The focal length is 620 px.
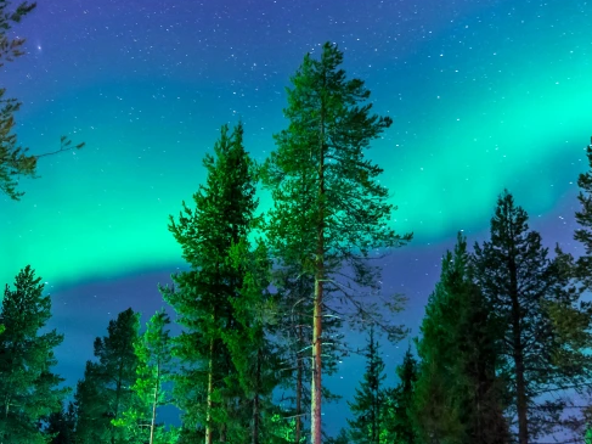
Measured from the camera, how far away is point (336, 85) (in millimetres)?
21043

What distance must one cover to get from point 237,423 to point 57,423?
1596 inches

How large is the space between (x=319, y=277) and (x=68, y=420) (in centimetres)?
4443

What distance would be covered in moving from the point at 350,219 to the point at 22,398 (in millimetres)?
23959

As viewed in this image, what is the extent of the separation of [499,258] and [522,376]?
4.95 metres

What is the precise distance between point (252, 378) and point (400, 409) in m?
12.5

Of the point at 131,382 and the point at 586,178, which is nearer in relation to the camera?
the point at 586,178

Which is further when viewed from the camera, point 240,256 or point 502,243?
point 502,243

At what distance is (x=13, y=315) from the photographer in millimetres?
34385

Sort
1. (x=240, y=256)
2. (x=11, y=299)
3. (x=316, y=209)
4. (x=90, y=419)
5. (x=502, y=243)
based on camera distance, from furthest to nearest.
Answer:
(x=90, y=419), (x=11, y=299), (x=502, y=243), (x=240, y=256), (x=316, y=209)

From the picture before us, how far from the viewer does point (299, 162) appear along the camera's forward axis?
66.2 ft

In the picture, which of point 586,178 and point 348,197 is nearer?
point 348,197

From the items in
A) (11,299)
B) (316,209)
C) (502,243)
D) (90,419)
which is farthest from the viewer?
(90,419)

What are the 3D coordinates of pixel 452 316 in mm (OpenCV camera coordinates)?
(6724, 4070, 27736)

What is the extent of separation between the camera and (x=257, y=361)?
22.8m

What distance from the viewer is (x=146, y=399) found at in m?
30.2

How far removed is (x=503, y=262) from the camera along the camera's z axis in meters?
27.9

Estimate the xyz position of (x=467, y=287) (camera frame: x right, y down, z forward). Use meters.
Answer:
(7.22, 2.76, 27.21)

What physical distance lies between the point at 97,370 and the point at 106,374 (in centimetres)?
76

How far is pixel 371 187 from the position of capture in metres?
19.9

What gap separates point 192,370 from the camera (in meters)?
24.2

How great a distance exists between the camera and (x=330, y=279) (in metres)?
19.1

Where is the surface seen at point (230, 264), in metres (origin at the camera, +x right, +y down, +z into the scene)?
(-2.59, 1.66, 24.40)
